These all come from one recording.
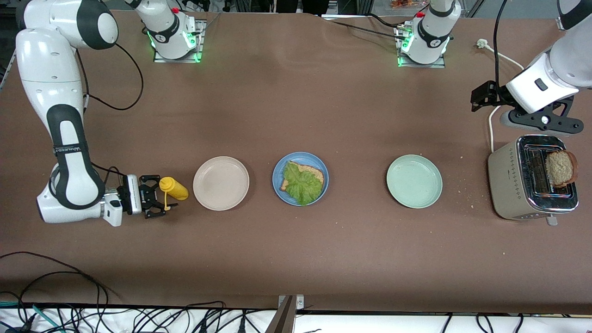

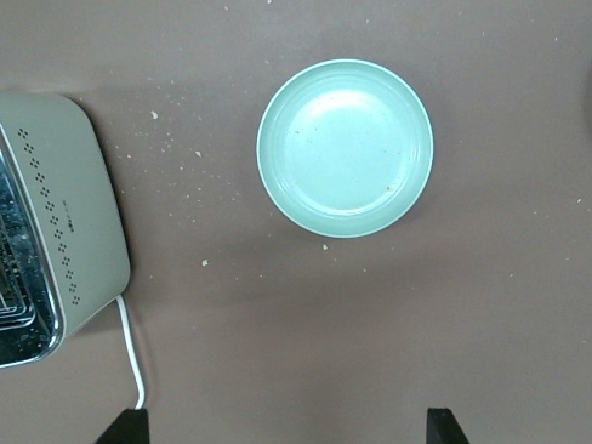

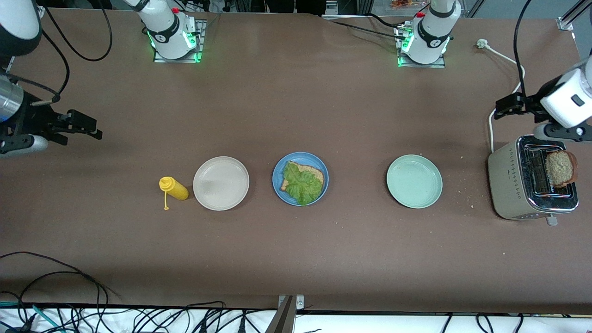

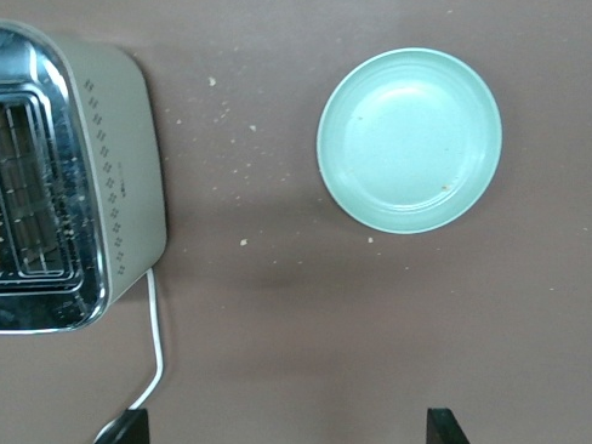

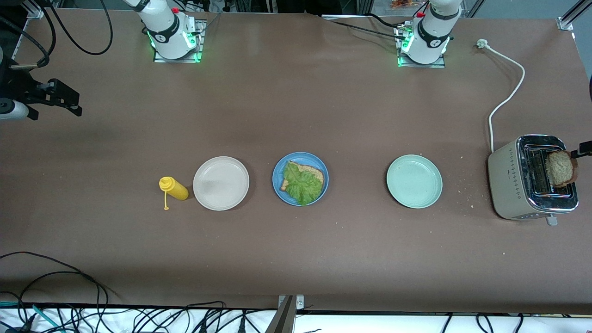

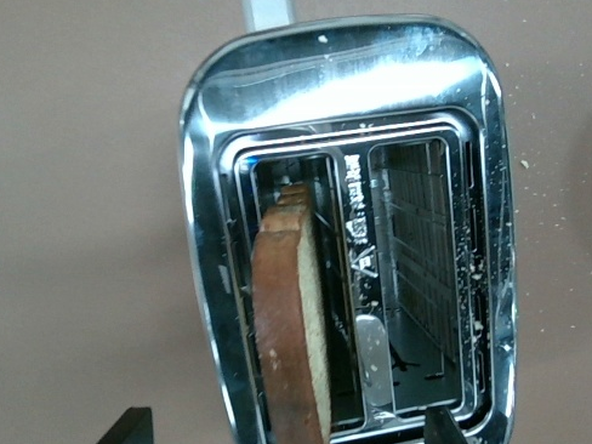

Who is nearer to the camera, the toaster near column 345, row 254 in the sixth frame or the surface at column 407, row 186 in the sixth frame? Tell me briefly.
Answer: The toaster near column 345, row 254 in the sixth frame sits closer.
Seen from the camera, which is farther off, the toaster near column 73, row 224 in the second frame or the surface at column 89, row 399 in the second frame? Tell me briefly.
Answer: The surface at column 89, row 399 in the second frame, it's more distant.
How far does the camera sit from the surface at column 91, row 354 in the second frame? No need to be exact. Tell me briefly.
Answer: Its depth is about 63cm.
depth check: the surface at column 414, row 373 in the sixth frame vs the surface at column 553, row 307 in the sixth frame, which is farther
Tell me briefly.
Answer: Farther: the surface at column 553, row 307 in the sixth frame
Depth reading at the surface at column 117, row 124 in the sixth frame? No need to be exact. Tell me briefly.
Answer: The camera is 37cm from the surface at column 117, row 124 in the sixth frame.
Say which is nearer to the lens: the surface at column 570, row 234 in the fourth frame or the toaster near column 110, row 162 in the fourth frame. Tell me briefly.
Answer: The toaster near column 110, row 162 in the fourth frame, it seems.
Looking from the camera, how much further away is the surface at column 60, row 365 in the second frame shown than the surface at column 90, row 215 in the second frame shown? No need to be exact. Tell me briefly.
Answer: Looks like 14cm.
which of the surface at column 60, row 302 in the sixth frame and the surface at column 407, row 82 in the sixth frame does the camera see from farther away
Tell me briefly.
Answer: It's the surface at column 60, row 302 in the sixth frame.
